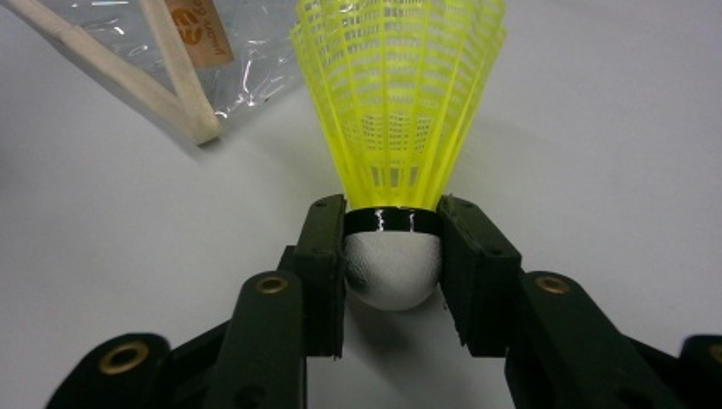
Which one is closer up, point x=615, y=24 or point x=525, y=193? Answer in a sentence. Of the two, point x=615, y=24 and point x=525, y=193, the one nearest the camera is point x=525, y=193.
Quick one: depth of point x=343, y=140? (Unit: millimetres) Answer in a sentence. Looking through the camera, point x=343, y=140 is about 82mm away.
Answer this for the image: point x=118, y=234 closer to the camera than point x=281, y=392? no
